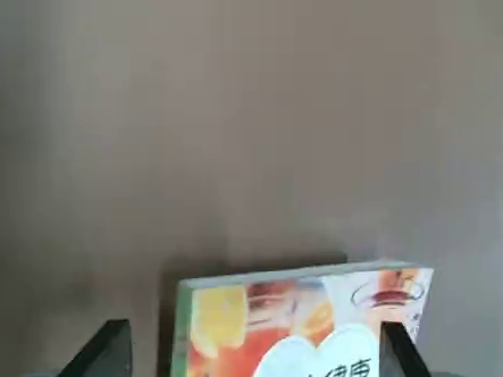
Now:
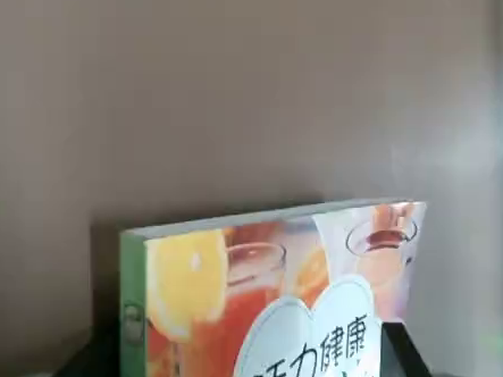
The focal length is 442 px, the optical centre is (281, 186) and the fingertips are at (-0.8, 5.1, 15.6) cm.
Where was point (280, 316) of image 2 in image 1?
[288, 351]
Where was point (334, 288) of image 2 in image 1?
[339, 334]
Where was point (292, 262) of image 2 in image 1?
[302, 311]
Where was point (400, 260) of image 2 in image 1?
[406, 316]
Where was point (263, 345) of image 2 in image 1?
[274, 371]
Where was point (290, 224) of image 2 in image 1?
[301, 282]
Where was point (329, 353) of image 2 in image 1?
out of view
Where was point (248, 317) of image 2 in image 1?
[262, 348]
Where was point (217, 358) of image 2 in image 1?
[236, 374]
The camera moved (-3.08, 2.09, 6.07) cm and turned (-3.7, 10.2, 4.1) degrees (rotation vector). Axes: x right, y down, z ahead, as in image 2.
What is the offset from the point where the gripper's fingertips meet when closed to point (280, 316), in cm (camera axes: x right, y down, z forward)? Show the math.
Match in image 1: (288, 351)
Lens distortion: small
Corrected for the turn = (288, 351) rotated by (3.7, -10.2, -4.1) degrees = (220, 323)
Disparity in x = 220 - 280 = -60 px
Pixels from centre = 220 - 281 = -61 px
Depth = (focal length * move right - pixels from centre * move ahead) / disparity = (442 * (-3.08) - (-61) * 6.07) / (-60) = (-1361.36 - (-370.27)) / (-60) = -991.09 / (-60) = 16.5 cm
Right of the camera = (x - centre x) * depth / focal length = (280 - 281) * 16.5 / 442 = 0.0 cm
Down from the camera = (y - centre y) * depth / focal length = (316 - 186) * 16.5 / 442 = 4.9 cm
From the fingertips = (right, down, depth) - fingertips = (0.0, 4.9, 16.5) - (-0.8, 5.1, 15.6) = (0.8, -0.2, 0.9) cm
If I closed now, would that point be between the fingertips? maybe
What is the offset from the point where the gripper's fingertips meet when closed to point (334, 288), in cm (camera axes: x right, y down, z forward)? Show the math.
Match in image 1: (339, 334)
Lens distortion: small
Corrected for the turn = (339, 334) rotated by (3.7, -10.2, -4.1) degrees = (269, 300)
Disparity in x = 269 - 334 = -65 px
Pixels from centre = 269 - 281 = -12 px
Depth = (focal length * move right - pixels from centre * move ahead) / disparity = (442 * (-3.08) - (-12) * 6.07) / (-65) = (-1361.36 - (-72.84)) / (-65) = -1288.52 / (-65) = 19.8 cm
Right of the camera = (x - centre x) * depth / focal length = (334 - 281) * 19.8 / 442 = 2.4 cm
Down from the camera = (y - centre y) * depth / focal length = (288 - 186) * 19.8 / 442 = 4.6 cm
From the fingertips = (right, down, depth) - fingertips = (2.4, 4.6, 19.8) - (-0.8, 5.1, 15.6) = (3.2, -0.5, 4.2) cm
If I closed now, would that point be between the fingertips? no
